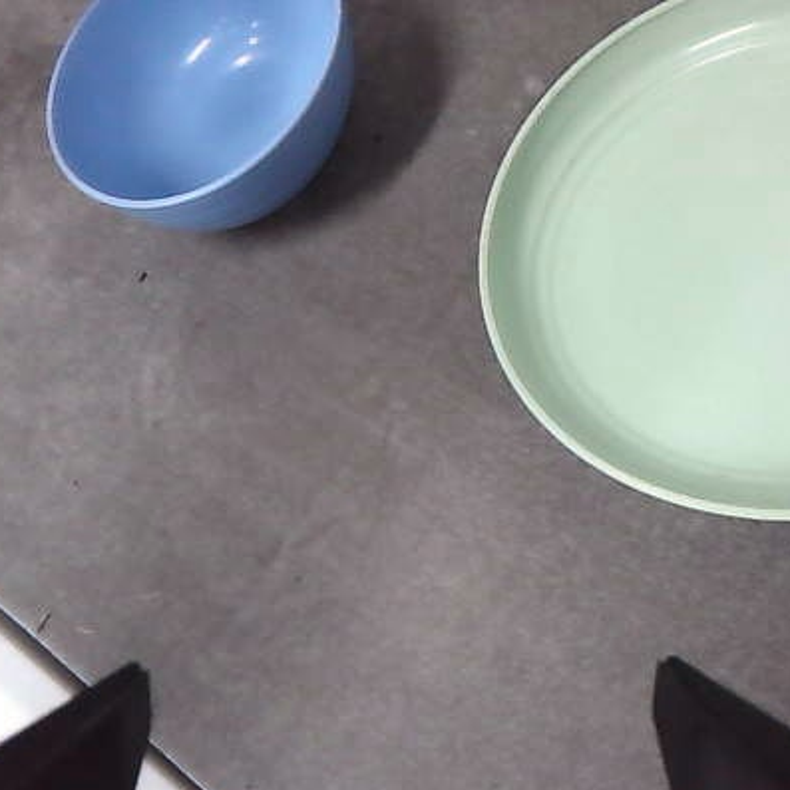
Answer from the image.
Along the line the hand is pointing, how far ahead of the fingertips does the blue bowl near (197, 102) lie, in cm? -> Looks like 34.8cm.
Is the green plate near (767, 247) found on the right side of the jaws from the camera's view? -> yes
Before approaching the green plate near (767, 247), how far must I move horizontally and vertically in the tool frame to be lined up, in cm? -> The gripper should go 12.5cm right and 3.3cm up.
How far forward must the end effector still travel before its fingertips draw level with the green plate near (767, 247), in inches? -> Still 8.3in.
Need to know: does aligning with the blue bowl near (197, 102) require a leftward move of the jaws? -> yes
